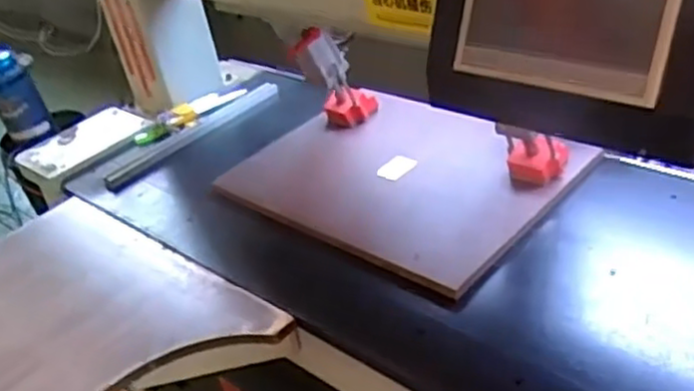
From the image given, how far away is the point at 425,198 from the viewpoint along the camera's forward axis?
1.172 m

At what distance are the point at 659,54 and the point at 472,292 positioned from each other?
45.8 centimetres

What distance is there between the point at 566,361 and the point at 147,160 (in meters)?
0.989

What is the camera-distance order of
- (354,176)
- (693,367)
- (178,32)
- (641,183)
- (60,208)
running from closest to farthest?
(693,367), (641,183), (354,176), (60,208), (178,32)

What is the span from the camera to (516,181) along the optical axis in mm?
1143

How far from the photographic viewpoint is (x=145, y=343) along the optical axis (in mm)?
1028

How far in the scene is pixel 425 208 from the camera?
1147mm

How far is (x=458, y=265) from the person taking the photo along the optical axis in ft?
3.329

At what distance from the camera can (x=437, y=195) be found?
46.08 inches

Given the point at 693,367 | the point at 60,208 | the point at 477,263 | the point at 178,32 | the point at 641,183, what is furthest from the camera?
the point at 178,32

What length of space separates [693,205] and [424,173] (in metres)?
0.410

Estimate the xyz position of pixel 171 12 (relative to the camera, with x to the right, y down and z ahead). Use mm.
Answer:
(-367, -381, 1540)

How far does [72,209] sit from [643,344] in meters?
1.021

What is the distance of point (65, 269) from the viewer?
121.4 cm

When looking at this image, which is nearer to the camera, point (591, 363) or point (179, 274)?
point (591, 363)

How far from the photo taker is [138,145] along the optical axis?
157.4 centimetres

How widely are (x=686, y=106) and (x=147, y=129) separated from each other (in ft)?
4.030

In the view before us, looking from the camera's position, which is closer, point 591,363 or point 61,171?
point 591,363

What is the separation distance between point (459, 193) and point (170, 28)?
0.763 meters

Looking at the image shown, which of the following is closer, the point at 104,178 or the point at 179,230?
the point at 179,230

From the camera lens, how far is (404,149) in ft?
4.280

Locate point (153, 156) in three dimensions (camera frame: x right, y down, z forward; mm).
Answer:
(-406, -82, 1546)

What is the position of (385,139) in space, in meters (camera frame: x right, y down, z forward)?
(0.070, -0.102, 1.344)
